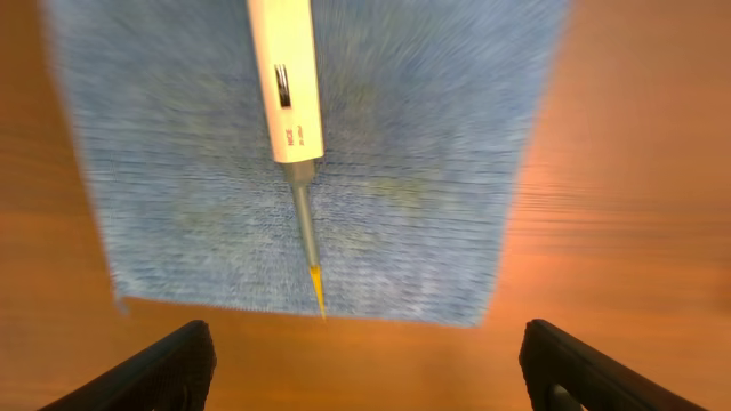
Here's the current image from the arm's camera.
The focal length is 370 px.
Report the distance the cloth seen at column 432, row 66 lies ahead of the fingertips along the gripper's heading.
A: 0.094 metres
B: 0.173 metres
B

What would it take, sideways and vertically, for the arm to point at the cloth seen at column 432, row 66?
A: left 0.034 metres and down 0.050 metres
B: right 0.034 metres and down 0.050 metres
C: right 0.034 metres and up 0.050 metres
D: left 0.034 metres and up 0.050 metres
C

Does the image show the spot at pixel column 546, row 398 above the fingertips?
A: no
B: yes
A

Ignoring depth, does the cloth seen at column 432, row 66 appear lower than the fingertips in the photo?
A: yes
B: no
B

